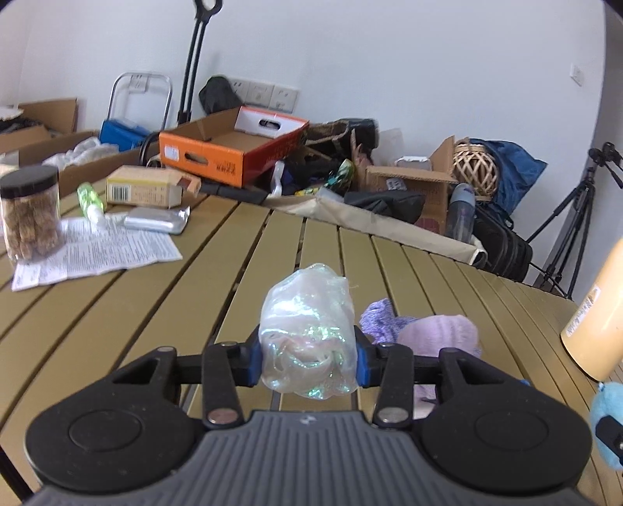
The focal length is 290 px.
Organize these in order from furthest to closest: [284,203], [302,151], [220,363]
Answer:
[302,151]
[284,203]
[220,363]

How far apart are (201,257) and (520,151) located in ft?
3.48

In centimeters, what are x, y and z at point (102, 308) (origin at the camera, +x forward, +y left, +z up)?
(20.8, 18.4, -4.3)

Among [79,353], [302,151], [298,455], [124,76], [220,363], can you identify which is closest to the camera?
[298,455]

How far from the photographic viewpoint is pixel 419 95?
85.6 centimetres

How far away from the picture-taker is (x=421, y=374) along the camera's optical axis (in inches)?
3.61

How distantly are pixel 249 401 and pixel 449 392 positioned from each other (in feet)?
0.50

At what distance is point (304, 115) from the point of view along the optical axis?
925mm

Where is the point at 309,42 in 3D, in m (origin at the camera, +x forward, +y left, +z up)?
(0.794, 0.002, 0.748)

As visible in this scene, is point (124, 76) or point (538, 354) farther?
point (124, 76)

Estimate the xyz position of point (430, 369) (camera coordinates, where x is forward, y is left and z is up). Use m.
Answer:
(0.092, -0.043, -0.039)

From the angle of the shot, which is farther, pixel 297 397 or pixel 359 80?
pixel 359 80

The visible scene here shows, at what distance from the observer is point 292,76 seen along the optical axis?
85.7 cm

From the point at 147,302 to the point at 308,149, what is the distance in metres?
0.66

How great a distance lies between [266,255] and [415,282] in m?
0.22

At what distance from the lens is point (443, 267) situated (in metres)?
0.48

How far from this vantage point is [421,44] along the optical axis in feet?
2.51

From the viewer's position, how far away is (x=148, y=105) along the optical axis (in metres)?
0.89

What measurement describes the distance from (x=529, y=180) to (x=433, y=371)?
1057mm

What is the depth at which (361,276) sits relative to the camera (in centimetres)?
37.8

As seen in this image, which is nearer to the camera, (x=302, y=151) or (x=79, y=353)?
(x=79, y=353)

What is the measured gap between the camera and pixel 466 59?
2.519 feet

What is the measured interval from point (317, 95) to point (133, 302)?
0.91 m
